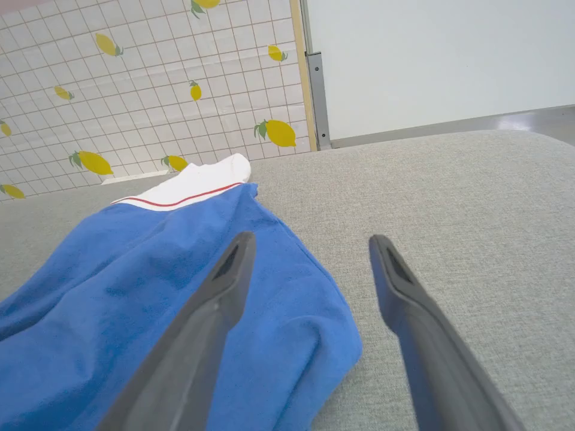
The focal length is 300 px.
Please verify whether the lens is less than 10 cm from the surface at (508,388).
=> No
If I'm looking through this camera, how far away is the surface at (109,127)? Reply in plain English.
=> 88.3 cm.
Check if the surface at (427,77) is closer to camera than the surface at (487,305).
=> No
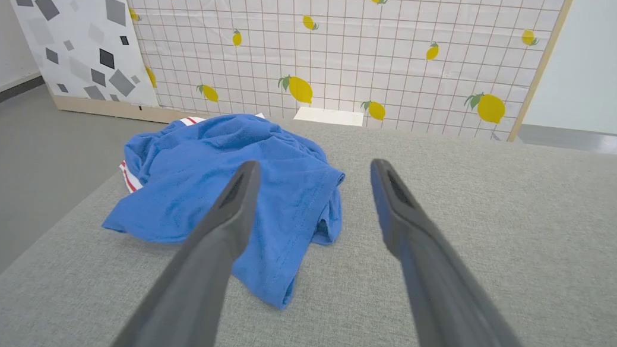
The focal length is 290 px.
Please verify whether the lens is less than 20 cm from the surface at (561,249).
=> No
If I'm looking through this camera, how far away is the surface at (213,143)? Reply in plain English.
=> 34.9 cm.
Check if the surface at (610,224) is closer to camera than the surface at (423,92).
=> Yes
